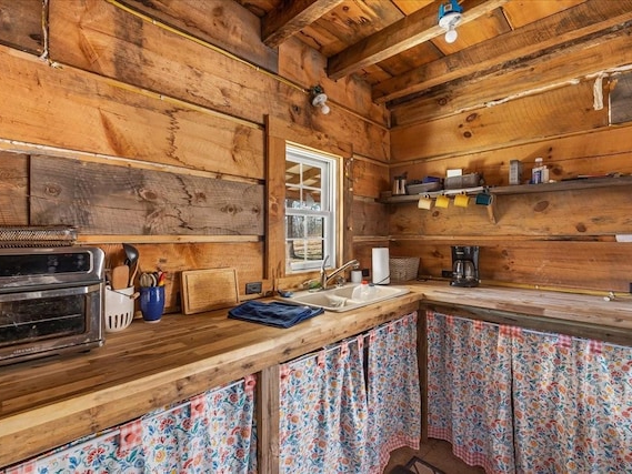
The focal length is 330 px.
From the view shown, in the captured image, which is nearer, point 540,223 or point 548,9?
point 548,9

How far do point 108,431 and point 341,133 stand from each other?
7.36ft

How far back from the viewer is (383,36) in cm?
206

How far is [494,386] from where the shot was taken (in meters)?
1.83

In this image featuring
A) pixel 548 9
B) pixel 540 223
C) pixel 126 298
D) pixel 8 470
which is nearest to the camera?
pixel 8 470

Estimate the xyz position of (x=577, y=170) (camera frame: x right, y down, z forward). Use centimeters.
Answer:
(172, -44, 212)

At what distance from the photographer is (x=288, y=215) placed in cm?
230

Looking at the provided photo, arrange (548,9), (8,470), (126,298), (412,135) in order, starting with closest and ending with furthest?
(8,470)
(126,298)
(548,9)
(412,135)

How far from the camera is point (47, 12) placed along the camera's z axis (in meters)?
1.31

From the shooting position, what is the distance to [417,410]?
6.74 ft

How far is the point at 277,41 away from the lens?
199 centimetres

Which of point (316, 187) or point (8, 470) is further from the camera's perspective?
point (316, 187)

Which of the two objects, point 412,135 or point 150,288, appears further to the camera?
point 412,135

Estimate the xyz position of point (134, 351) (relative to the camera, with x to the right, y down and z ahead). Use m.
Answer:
(-0.62, 0.39, 1.12)

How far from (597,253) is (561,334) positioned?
79 cm

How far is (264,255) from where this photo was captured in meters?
2.02

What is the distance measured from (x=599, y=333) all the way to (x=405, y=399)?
3.59 feet

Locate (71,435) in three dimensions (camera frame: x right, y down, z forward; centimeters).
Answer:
(-60, 49, 81)

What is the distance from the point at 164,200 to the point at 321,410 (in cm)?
126

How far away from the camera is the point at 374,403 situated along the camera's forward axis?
71.2 inches

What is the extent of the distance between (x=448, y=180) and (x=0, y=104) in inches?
98.5

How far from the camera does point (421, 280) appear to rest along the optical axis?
8.94 ft

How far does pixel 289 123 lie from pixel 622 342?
2.10 meters
